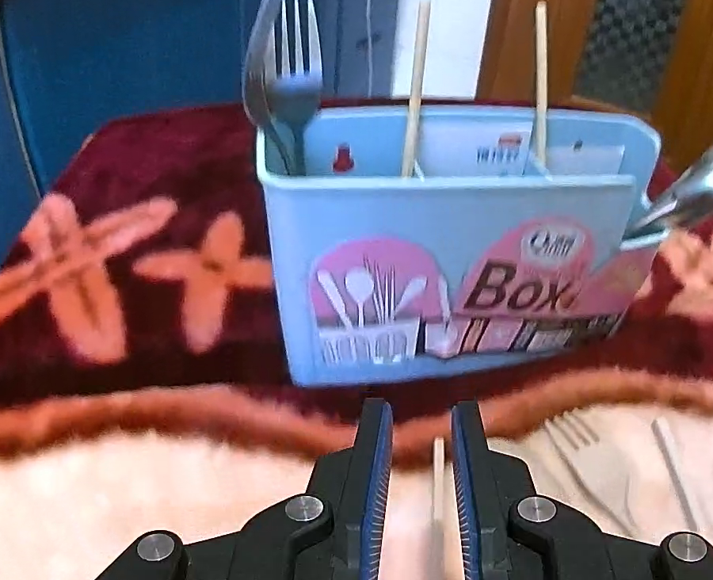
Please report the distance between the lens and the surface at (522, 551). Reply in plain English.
The depth is 6.7 cm.
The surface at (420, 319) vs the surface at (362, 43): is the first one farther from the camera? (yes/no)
No
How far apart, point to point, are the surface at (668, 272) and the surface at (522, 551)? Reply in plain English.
Somewhere around 30.9 cm.
